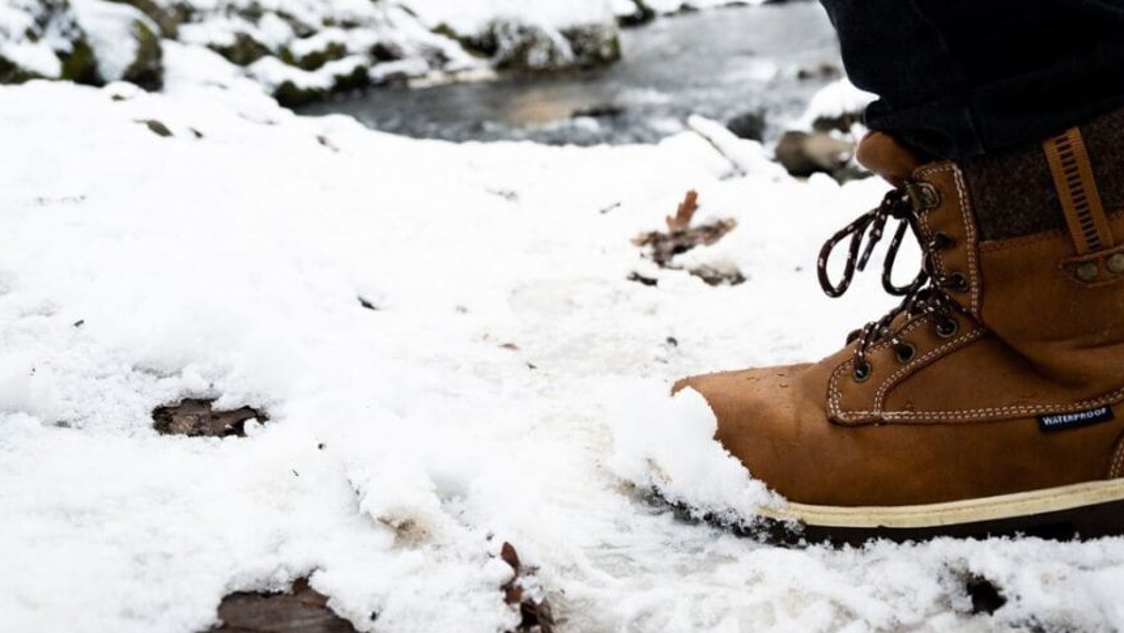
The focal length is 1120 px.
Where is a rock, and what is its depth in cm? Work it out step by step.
Pixel: (543, 46)
Opposite edges: (434, 30), (620, 47)
Apparent span = sqrt((620 - 434)**2 + (47 - 30)**2) = 187 px
Physical span ~ 42.0 cm
Depth = focal length * physical span / apparent span = 1120 * 42.0 / 187 = 251.6 cm
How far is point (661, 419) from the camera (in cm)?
29.4
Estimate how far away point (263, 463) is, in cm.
27.6
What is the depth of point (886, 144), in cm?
27.0
